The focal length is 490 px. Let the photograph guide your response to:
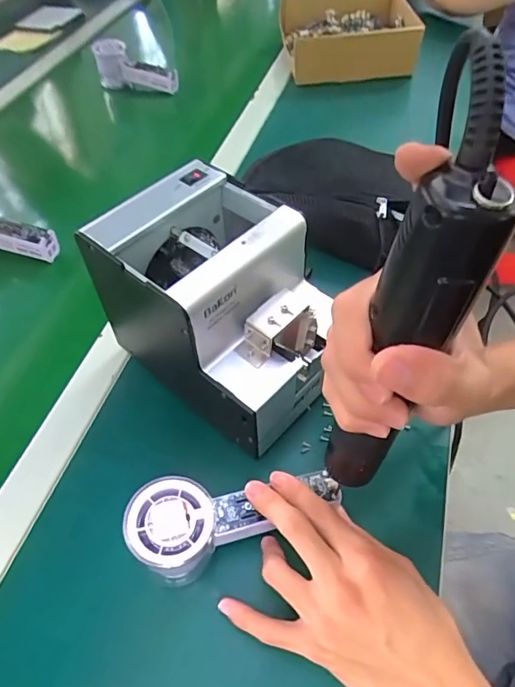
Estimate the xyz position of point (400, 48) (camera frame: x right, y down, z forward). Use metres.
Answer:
(0.233, -0.480, 0.800)

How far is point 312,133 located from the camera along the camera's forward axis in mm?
853

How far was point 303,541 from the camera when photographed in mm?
296

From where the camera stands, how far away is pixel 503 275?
137.0 centimetres

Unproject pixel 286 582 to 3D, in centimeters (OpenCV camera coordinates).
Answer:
(1.8, 14.7, 29.7)

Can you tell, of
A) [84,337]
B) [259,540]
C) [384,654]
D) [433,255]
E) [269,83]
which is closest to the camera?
[433,255]

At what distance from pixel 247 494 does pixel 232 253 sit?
0.553 feet

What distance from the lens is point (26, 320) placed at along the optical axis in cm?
56.5

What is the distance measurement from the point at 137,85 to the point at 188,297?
735 millimetres

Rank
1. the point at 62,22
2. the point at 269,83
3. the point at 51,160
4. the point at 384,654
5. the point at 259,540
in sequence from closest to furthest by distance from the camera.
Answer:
the point at 384,654 < the point at 259,540 < the point at 269,83 < the point at 62,22 < the point at 51,160

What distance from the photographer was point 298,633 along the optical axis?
0.294m

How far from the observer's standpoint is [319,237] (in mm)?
536

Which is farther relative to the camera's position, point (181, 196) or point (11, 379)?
point (11, 379)

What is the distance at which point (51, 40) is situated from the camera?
3.719 feet

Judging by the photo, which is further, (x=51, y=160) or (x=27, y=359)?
(x=51, y=160)

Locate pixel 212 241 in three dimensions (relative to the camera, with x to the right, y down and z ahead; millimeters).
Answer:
(-40, -90, 433)

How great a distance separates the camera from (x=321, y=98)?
2.681ft

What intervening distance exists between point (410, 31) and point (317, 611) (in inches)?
33.49

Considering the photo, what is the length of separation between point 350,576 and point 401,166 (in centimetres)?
22.4

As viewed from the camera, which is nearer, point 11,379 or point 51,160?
point 11,379

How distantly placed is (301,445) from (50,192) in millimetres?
1418

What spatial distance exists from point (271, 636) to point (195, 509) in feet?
0.292

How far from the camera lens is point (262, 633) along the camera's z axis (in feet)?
0.990
